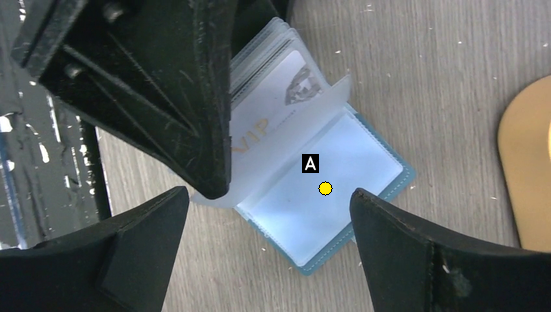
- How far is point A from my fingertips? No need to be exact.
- ~5 centimetres
